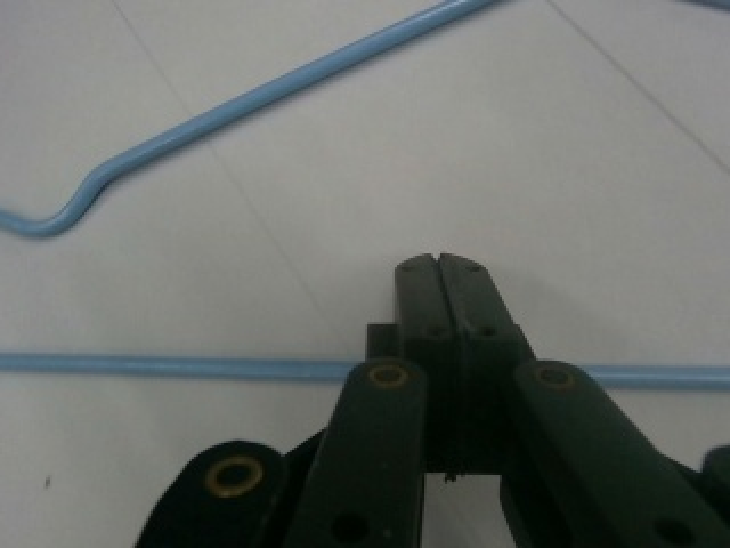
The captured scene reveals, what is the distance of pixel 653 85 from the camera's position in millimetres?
113

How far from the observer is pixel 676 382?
9.9cm

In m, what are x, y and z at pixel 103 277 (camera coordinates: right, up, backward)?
(-0.068, -0.001, -0.132)

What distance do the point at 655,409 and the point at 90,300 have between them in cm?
13.7

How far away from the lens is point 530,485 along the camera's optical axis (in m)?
0.07

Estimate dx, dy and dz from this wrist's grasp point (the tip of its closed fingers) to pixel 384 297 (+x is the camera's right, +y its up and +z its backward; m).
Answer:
(-0.010, 0.001, -0.004)

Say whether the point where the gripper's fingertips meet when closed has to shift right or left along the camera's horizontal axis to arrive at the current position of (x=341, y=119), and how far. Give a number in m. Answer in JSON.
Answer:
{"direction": "left", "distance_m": 0.021}

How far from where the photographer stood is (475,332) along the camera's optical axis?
7.5 cm

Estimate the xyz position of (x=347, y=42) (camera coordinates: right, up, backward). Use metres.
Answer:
(-0.004, 0.062, -0.132)

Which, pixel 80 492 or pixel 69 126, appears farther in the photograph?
pixel 69 126

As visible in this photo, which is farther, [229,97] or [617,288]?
[229,97]

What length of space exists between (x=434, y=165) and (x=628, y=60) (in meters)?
0.05

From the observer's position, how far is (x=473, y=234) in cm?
11.5

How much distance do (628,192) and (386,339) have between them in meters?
0.07

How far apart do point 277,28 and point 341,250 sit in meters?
0.07

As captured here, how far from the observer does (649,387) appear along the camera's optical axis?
0.10 metres

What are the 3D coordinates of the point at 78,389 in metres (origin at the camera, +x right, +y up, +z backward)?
(-0.071, -0.029, -0.127)

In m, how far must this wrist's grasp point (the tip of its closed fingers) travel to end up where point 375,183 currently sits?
0.03

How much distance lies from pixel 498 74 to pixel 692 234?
59mm

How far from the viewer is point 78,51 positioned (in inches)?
5.89

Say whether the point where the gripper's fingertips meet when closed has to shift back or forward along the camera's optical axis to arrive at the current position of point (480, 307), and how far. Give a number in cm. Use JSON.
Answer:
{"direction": "back", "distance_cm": 3.0}

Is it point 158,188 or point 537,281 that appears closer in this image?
point 537,281

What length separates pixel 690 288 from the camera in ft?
0.34

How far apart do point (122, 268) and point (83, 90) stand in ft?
0.19

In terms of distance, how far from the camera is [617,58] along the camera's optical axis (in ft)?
0.38
